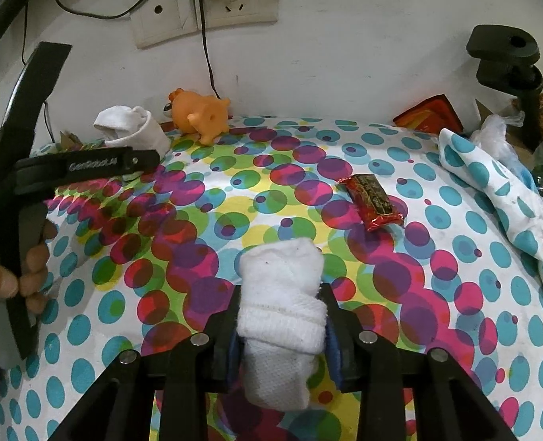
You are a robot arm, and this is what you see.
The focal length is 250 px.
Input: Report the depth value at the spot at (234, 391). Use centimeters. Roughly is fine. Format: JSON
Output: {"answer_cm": 10}
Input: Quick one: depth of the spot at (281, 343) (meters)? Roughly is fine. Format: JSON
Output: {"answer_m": 0.08}
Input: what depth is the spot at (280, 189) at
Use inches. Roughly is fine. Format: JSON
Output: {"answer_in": 7}
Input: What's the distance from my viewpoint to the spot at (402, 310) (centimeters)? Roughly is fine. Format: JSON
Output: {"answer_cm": 11}
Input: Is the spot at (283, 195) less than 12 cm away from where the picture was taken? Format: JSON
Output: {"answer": false}
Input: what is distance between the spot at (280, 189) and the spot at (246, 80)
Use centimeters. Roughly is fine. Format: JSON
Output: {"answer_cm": 15}
